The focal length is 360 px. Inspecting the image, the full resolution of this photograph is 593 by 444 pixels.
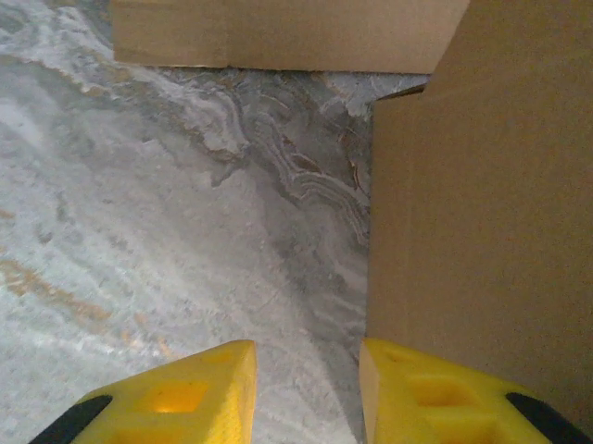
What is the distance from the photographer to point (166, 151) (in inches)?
5.51

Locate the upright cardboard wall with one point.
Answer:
[482,203]

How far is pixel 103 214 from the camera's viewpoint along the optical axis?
13.5 cm

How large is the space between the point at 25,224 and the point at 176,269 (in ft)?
0.178

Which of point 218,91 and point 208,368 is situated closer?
point 208,368

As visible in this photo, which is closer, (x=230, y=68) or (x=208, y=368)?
(x=208, y=368)

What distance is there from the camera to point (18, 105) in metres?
0.119

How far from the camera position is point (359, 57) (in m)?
0.160

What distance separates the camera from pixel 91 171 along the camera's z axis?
131mm

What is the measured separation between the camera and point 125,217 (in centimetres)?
13.8

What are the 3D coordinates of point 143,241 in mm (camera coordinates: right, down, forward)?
(-62, 8, 143)

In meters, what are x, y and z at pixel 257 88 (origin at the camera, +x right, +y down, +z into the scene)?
(-0.018, -0.056, 0.150)

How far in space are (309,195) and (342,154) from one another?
2.5 cm

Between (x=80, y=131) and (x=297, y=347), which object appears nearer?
(x=80, y=131)

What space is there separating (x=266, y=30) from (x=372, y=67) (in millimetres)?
52

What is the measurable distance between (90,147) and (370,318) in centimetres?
14.8

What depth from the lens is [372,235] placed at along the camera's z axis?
0.184m

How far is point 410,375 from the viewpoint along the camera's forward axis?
7.0 centimetres
